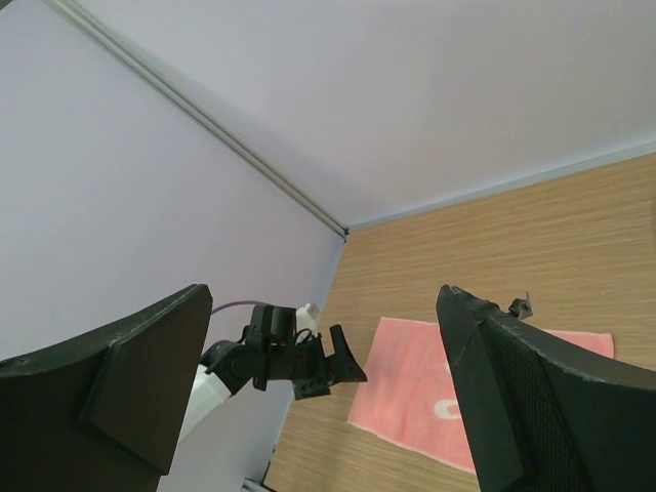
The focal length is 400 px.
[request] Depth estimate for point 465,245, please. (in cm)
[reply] Point 465,245 sits about 85.7cm away.
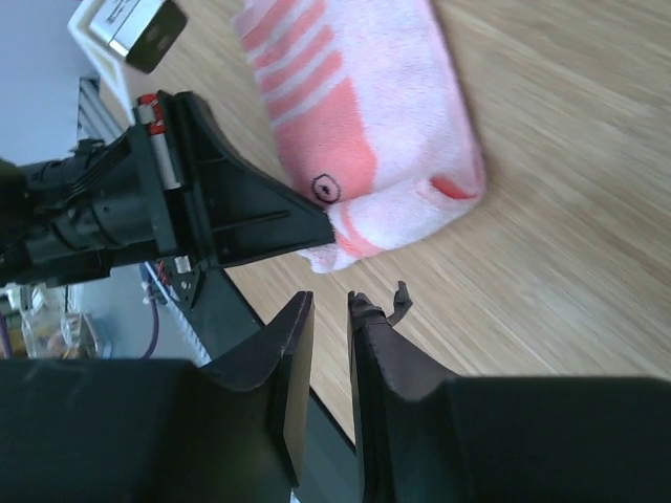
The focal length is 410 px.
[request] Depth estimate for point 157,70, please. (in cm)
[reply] Point 157,70 sits about 43.7cm away.
